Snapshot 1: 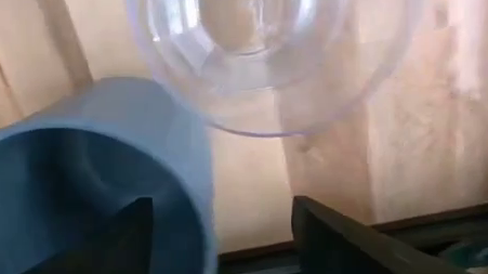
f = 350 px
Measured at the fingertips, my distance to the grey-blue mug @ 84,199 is one hundred one millimetres.
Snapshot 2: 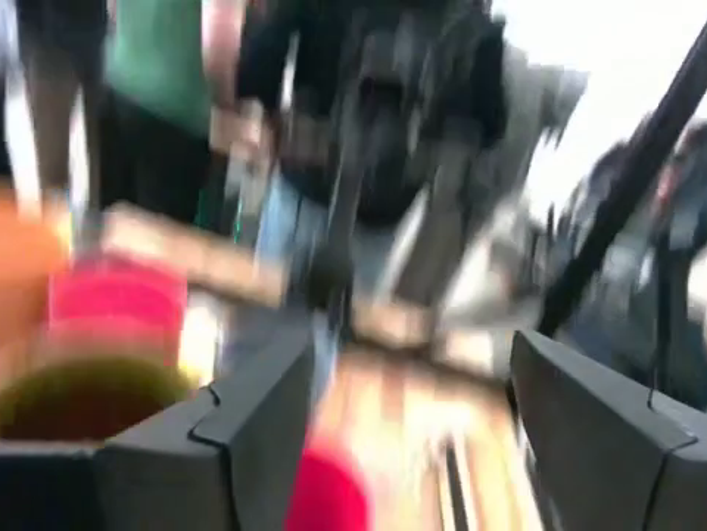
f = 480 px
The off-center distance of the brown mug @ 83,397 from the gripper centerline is one hundred seventy-nine millimetres to the left.
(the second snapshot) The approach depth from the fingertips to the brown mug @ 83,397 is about one hundred thirty-one millimetres.
